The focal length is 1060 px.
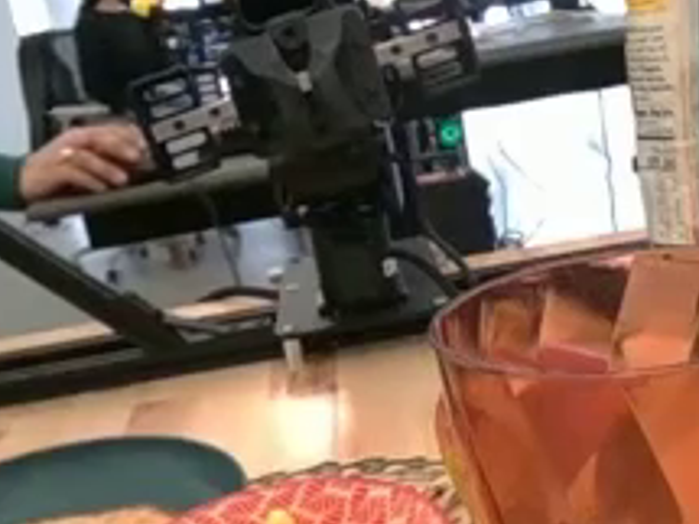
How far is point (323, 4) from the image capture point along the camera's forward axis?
0.59 meters

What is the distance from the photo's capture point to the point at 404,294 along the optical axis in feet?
2.45

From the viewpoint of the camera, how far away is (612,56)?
121.2 centimetres

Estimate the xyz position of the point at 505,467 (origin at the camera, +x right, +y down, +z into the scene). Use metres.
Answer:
(0.033, 0.043, 0.215)

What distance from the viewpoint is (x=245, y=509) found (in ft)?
1.30

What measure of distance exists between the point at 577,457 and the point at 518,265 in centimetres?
62.6

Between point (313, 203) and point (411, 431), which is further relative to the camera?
point (313, 203)

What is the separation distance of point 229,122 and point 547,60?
27.64 inches

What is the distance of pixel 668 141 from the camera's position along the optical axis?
1.839 feet

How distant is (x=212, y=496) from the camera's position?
0.50m

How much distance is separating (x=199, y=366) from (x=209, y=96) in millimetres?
237

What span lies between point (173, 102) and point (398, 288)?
230 millimetres

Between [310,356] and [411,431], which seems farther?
[310,356]

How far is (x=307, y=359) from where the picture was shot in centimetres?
73.5

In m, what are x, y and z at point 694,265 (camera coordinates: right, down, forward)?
(0.087, 0.001, 0.262)

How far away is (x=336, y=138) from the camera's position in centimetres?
57.2

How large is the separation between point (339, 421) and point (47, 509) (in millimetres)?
180

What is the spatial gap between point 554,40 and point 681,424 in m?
1.07

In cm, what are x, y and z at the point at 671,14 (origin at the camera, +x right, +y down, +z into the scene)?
(16.2, -12.3, 53.7)

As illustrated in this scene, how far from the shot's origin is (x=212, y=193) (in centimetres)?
117.6
